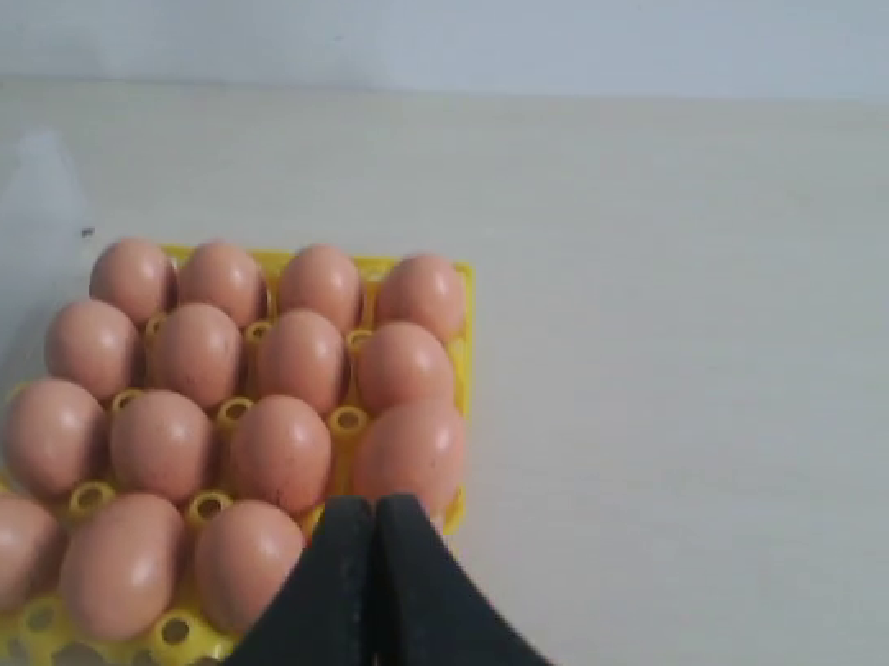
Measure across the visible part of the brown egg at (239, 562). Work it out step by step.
Physical size ≈ 4.3 cm
Edges: (207, 613), (275, 507)
Size in the image = √((275 - 207)² + (613 - 507)²) = 126 px
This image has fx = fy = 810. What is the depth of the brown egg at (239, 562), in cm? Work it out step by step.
Distance from the camera = focal length × physical size / size in the image = 810 × 4.3 / 126 = 27.6 cm
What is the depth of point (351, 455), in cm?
33.0
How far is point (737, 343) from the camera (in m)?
0.426
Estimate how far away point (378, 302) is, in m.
0.380
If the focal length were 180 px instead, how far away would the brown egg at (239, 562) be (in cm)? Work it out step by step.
Distance from the camera = focal length × physical size / size in the image = 180 × 4.3 / 126 = 6.1 cm
